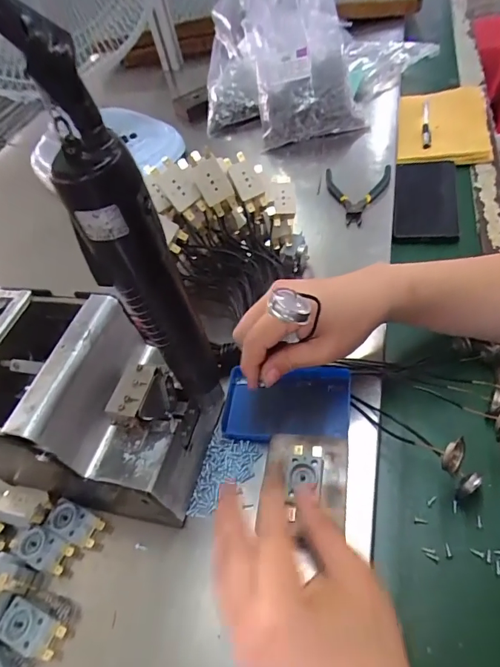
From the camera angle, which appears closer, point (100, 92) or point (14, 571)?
point (14, 571)

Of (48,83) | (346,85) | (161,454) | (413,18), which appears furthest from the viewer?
(413,18)

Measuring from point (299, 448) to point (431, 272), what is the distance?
19.4 centimetres

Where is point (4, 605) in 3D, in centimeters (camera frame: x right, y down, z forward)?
(-18.8, 20.9, 32.8)

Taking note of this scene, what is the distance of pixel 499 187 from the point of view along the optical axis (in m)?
0.584

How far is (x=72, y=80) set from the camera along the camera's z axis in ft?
0.536

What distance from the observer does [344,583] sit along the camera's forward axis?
243mm

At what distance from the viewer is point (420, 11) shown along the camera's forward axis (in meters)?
0.977

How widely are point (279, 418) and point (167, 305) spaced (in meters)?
0.186

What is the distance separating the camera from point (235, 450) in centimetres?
38.5

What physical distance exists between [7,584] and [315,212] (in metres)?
0.525

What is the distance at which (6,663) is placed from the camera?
306 mm

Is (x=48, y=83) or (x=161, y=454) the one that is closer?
(x=48, y=83)

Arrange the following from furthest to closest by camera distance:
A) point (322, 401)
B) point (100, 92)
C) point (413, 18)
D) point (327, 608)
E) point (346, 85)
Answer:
point (100, 92), point (413, 18), point (346, 85), point (322, 401), point (327, 608)

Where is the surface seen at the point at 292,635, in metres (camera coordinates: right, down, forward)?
(0.022, 0.157, 0.223)

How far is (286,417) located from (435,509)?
5.59 inches

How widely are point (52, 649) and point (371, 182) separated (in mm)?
650

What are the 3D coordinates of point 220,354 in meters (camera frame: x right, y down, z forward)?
(-0.030, 0.021, 0.426)

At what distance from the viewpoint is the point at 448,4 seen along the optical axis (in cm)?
111.1

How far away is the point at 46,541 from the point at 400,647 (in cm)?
27.6

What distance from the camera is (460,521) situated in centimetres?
33.8

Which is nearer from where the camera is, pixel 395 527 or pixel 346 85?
pixel 395 527

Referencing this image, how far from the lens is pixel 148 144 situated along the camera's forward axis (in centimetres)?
71.8
